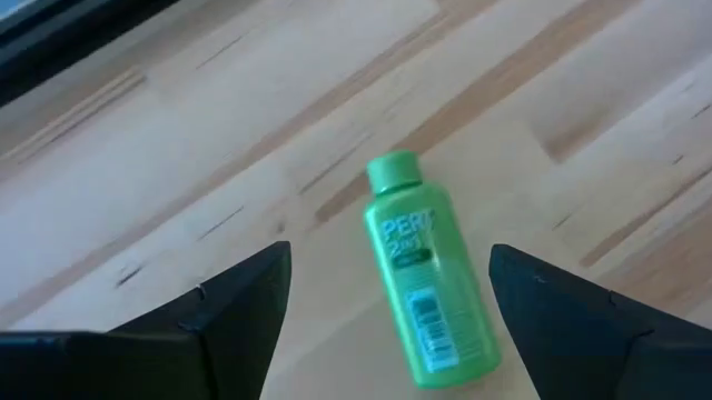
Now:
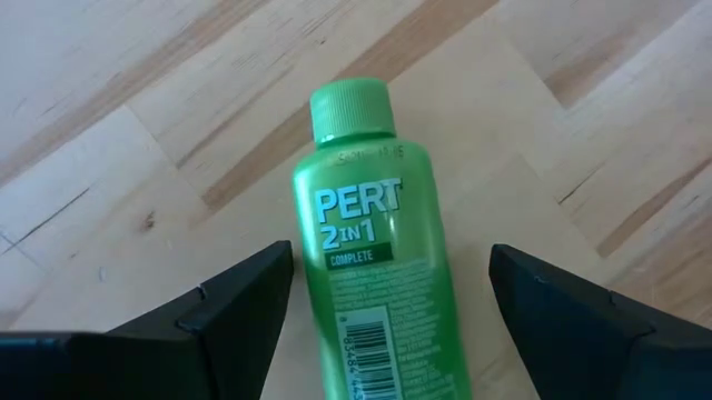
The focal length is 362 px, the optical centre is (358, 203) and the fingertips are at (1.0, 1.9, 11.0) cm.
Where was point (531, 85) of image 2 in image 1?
[531, 148]
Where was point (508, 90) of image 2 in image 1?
[514, 152]
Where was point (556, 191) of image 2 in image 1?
[551, 220]
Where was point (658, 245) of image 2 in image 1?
[625, 262]
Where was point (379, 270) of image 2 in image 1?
[425, 264]
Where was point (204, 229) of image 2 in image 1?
[316, 234]
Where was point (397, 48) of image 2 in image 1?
[436, 124]
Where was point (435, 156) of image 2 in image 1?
[458, 194]
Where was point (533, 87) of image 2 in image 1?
[532, 150]
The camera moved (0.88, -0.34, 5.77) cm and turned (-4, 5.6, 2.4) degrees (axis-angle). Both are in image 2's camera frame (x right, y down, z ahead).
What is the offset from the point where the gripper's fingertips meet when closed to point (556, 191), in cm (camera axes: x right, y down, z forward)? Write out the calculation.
Match in image 1: (551, 220)
Lens distortion: small
With the camera's turn undone = (551, 220) rotated by (4, -5.6, -2.4) degrees = (508, 187)
Disparity in x = 508 - 556 = -48 px
Pixels from centre = 508 - 358 = 150 px
Depth = (focal length * move right - pixels from centre * move ahead) / disparity = (362 * 0.88 - 150 * 5.77) / (-48) = (318.56 - 865.5) / (-48) = -546.94 / (-48) = 11.4 cm
Right of the camera = (x - centre x) * depth / focal length = (556 - 358) * 11.4 / 362 = 6.2 cm
Down from the camera = (y - centre y) * depth / focal length = (191 - 203) * 11.4 / 362 = -0.4 cm
From the fingertips = (right, down, depth) - fingertips = (6.2, -0.4, 11.4) - (1.0, 1.9, 11.0) = (5.2, -2.3, 0.4) cm
If I closed now, would that point be between the fingertips? no
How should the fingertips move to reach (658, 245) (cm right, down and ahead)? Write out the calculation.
Match in image 1: (625, 262)
Lens distortion: small
With the camera's turn undone = (625, 262) rotated by (4, -5.6, -2.4) degrees = (574, 224)
Disparity in x = 574 - 658 = -84 px
Pixels from centre = 574 - 358 = 216 px
Depth = (focal length * move right - pixels from centre * move ahead) / disparity = (362 * 0.88 - 216 * 5.77) / (-84) = (318.56 - 1246.32) / (-84) = -927.76 / (-84) = 11.0 cm
Right of the camera = (x - centre x) * depth / focal length = (658 - 358) * 11.0 / 362 = 9.1 cm
Down from the camera = (y - centre y) * depth / focal length = (245 - 203) * 11.0 / 362 = 1.3 cm
From the fingertips = (right, down, depth) - fingertips = (9.1, 1.3, 11.0) - (1.0, 1.9, 11.0) = (8.1, -0.6, 0.0) cm
If I closed now, would that point be between the fingertips? no
